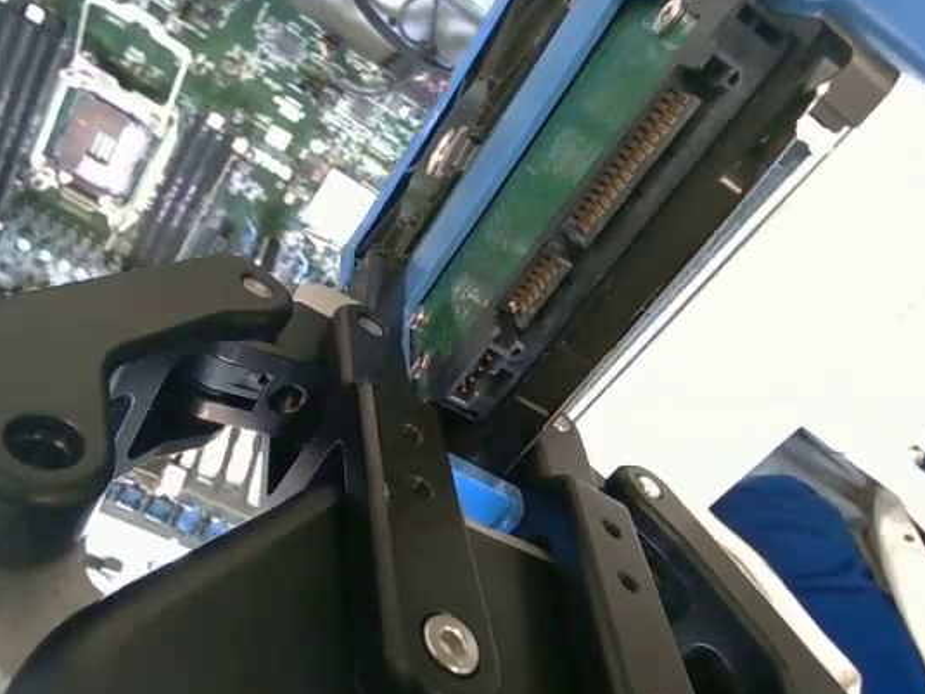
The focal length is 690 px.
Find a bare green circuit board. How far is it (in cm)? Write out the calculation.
Position in the image: (619, 80)
Opposite edges: (432, 371), (661, 35)
Size in pixels = √((661 - 432)² + (371 - 35)²) = 407 px
Real size ≈ 6.4 cm
Depth = focal length · real size / size in pixels = 690 · 6.4 / 407 = 10.9 cm
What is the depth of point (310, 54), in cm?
43.6
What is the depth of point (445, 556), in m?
0.08
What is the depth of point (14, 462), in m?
0.06
